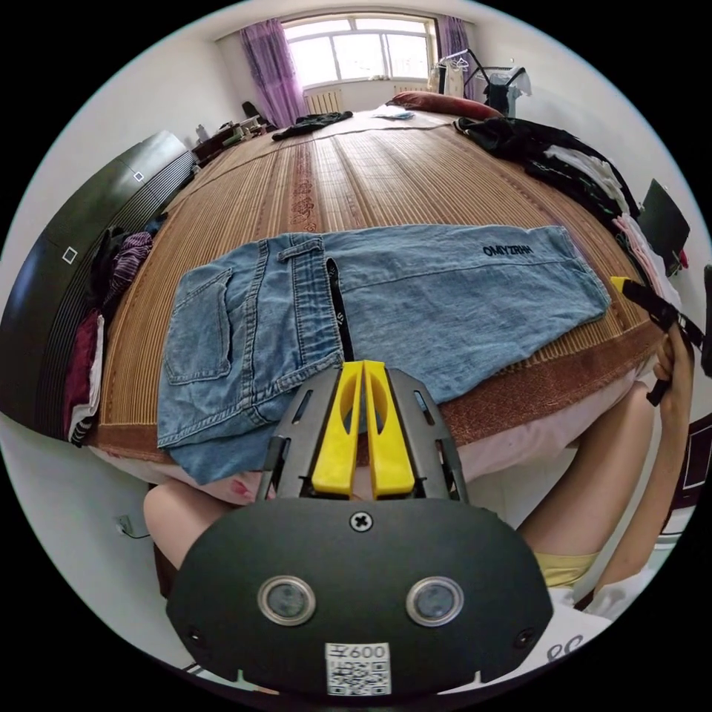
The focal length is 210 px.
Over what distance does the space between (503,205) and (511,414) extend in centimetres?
72.0

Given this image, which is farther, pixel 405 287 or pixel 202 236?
pixel 202 236

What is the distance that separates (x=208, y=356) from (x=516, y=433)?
673mm

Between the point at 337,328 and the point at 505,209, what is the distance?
73.4 centimetres

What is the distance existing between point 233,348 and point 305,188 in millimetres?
736

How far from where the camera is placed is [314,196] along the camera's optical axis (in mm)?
622

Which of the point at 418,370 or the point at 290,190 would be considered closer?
the point at 418,370

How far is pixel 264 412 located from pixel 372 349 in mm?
223

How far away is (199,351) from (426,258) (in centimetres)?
57.5

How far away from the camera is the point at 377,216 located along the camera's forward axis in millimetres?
540

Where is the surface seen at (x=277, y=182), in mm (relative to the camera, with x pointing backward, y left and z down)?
(-724, 396, -862)

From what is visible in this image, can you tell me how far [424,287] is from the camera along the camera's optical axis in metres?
0.416

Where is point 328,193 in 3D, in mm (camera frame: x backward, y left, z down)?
(-619, 120, -630)

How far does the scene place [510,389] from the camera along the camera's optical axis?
1.153 ft

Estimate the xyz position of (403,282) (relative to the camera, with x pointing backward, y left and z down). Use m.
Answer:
(-0.422, -0.092, -0.174)

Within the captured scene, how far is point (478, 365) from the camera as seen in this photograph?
0.352 m

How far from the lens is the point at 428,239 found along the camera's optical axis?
0.459 meters

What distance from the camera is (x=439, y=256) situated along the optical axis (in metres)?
0.437

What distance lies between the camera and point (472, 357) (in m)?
0.360

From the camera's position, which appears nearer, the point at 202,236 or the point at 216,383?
the point at 216,383

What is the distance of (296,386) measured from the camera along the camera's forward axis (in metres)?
0.336
